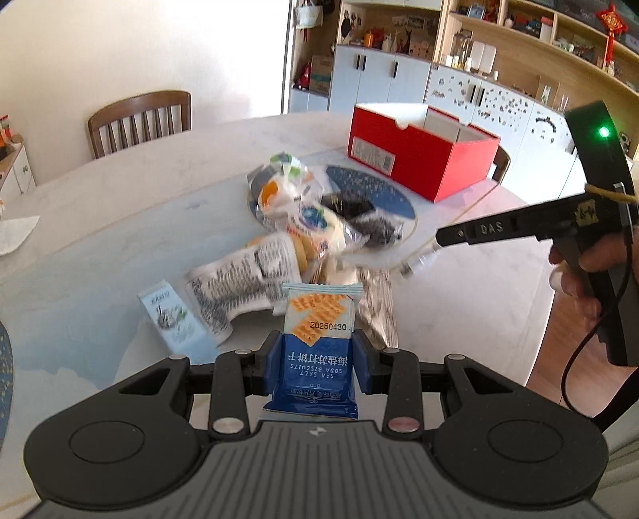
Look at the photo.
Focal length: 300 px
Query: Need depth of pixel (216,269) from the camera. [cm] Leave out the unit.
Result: 25.7
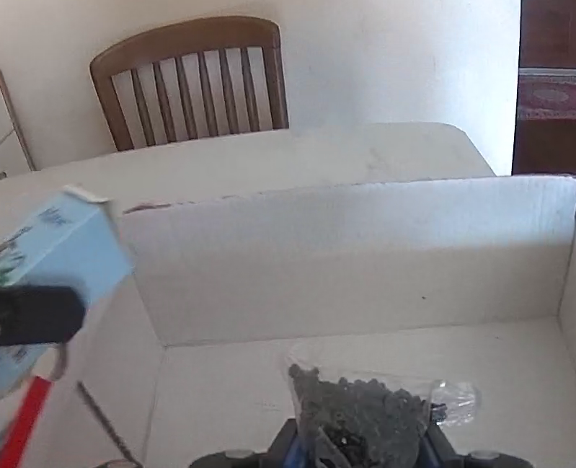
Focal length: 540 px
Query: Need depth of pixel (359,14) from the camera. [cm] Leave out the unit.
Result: 115.7
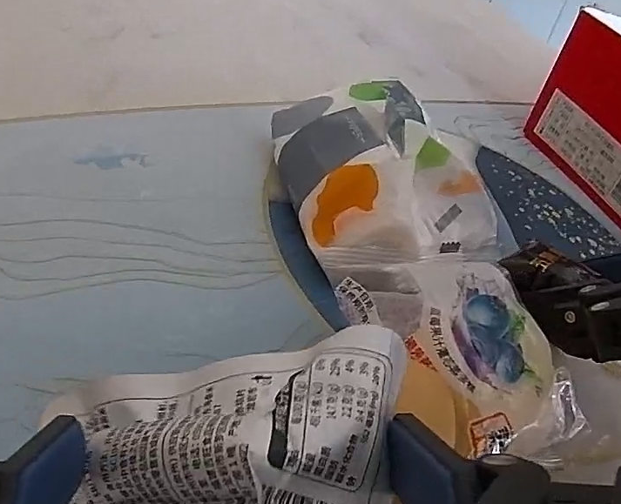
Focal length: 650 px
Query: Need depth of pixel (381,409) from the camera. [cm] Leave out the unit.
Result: 13.9
